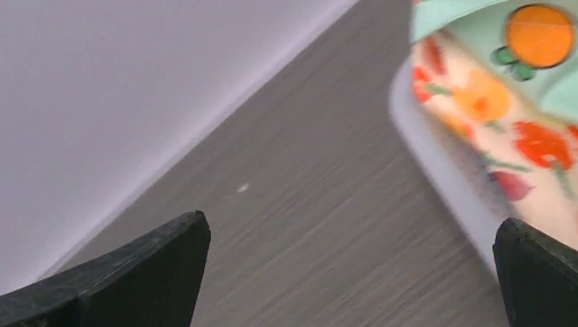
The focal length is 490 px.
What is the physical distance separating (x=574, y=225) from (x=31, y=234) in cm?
62.8

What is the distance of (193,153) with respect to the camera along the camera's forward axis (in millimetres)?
578

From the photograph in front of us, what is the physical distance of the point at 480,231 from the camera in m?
0.22

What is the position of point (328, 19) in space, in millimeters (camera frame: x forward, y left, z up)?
(530, -45, 154)

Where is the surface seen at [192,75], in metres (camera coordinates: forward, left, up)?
(0.560, 0.103, 0.096)

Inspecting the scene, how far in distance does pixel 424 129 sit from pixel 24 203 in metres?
0.52

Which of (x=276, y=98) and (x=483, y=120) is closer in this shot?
(x=483, y=120)

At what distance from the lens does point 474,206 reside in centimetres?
22.7

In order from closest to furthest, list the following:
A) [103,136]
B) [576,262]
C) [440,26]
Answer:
[576,262], [440,26], [103,136]

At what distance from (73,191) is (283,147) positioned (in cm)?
28.9

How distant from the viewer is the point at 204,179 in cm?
54.4

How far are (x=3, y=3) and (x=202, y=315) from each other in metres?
0.32

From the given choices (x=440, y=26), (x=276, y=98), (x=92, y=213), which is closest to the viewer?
(x=440, y=26)

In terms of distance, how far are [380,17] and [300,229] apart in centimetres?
22.2

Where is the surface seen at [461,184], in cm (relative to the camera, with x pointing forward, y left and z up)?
(23.5, -8.6, -1.0)

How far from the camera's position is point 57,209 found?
634 mm

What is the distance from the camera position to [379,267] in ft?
1.17

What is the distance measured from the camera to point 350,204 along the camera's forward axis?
0.40m

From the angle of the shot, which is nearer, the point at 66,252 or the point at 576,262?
the point at 576,262

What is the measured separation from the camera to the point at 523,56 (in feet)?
0.77

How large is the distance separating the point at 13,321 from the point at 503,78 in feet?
0.77

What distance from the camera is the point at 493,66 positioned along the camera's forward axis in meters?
0.24

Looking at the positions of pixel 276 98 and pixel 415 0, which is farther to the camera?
pixel 276 98
